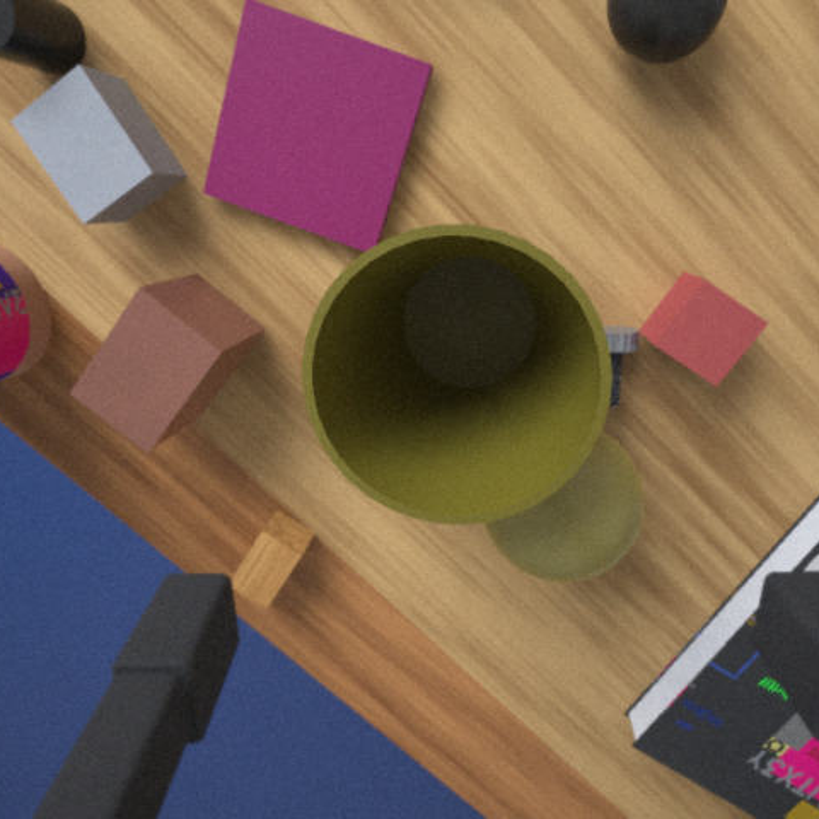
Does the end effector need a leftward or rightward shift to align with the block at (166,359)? left
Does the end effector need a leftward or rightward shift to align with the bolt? right
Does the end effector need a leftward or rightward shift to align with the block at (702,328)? right
